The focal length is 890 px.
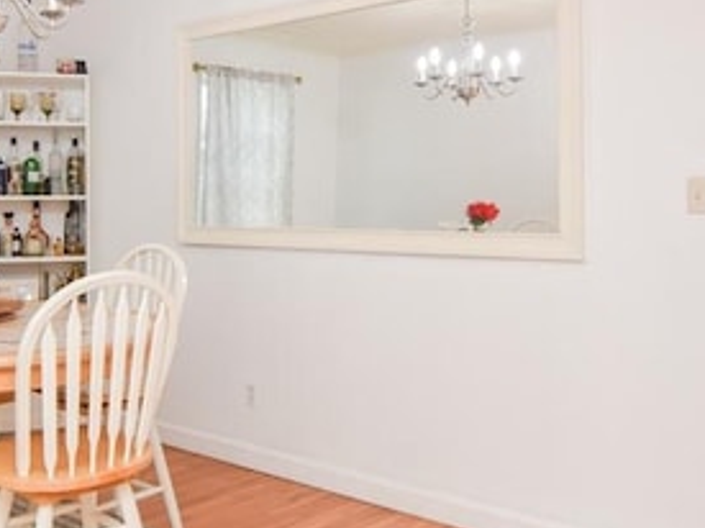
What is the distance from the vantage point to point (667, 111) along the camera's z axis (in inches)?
110

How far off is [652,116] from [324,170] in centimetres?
144

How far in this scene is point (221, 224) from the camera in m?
4.19

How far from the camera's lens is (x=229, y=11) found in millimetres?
4069

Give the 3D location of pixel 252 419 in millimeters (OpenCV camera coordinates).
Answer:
(-458, 704, 4088)

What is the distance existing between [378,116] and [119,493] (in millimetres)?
1881

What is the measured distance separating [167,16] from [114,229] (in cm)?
116

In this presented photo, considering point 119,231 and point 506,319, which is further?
point 119,231

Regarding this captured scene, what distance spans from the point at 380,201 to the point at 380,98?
16.6 inches

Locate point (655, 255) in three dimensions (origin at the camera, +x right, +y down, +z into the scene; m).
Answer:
(0.95, -0.03, 2.83)

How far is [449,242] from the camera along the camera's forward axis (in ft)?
10.9

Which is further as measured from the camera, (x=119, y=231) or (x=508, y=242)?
(x=119, y=231)

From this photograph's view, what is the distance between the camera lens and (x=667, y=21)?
2.77 meters

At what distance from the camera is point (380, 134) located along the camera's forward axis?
3.58 meters

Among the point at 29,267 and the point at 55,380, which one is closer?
the point at 55,380

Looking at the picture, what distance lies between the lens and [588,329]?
2986mm

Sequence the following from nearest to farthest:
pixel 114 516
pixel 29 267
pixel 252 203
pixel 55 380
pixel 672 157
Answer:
pixel 55 380 < pixel 672 157 < pixel 114 516 < pixel 252 203 < pixel 29 267

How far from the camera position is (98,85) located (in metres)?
4.77

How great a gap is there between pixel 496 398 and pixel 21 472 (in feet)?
5.55

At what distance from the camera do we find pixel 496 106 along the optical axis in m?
3.20

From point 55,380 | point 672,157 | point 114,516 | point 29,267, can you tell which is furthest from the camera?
point 29,267

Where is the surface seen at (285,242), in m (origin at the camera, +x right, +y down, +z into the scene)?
(-0.29, -0.10, 3.89)

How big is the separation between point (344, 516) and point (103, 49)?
110 inches
